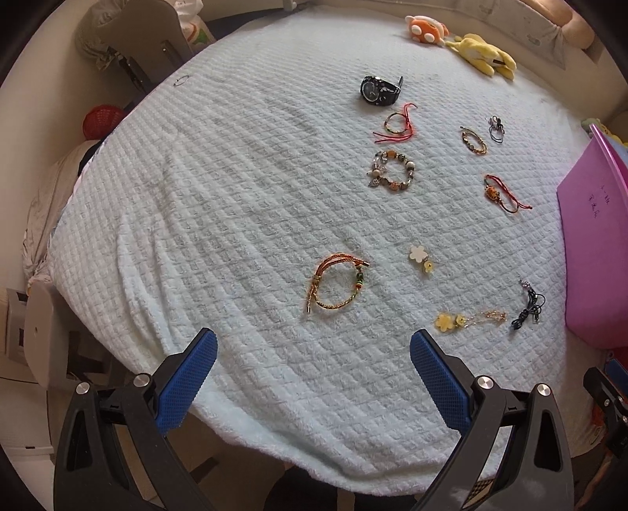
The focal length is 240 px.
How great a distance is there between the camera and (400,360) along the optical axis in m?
0.214

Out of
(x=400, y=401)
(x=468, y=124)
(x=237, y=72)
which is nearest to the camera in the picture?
(x=400, y=401)

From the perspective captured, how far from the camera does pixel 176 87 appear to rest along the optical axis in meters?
0.420

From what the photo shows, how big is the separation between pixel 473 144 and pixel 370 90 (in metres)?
0.201

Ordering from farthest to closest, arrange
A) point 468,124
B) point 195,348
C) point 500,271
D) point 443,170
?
point 468,124, point 443,170, point 500,271, point 195,348

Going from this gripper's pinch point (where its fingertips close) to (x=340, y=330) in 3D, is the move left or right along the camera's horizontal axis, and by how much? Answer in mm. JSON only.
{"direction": "right", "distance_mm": 26}

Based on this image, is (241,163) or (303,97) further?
(303,97)

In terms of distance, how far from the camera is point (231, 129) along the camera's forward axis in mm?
334

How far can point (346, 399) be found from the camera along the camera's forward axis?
0.204m

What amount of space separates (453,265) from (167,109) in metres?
0.619

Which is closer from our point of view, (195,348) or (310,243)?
(195,348)

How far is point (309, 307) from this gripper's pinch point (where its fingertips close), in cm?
10.5

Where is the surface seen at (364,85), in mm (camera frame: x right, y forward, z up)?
(87, 330, 310)

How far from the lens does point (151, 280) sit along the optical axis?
0.250 m

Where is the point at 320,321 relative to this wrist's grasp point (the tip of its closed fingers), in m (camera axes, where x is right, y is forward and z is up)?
(0.006, 0.101, -0.022)

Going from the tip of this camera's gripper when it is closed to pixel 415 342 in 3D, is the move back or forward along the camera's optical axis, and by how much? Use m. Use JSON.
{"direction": "back", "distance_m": 0.020}

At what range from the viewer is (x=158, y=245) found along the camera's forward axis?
265mm

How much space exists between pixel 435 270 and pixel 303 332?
0.158 meters

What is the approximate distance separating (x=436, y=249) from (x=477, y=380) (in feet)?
0.689

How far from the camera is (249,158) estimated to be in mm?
308

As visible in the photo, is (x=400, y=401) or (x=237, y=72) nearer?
(x=400, y=401)

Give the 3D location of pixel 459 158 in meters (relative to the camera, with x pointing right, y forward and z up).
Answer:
(0.221, 0.295, 0.160)

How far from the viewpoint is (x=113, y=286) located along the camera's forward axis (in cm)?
25.1

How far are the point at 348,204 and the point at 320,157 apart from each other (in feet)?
0.273

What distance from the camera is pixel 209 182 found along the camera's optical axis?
0.974ft

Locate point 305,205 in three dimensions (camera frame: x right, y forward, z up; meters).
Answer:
(-0.011, 0.273, 0.066)

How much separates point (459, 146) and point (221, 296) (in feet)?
1.330
